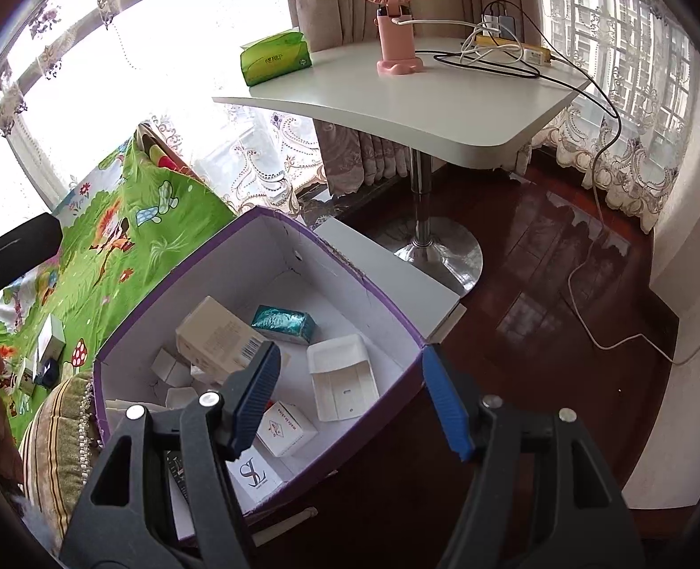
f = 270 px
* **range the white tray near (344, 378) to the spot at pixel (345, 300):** 8.2 cm
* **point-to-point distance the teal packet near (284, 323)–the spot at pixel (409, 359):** 14.4 cm
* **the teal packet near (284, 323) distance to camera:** 30.0 cm
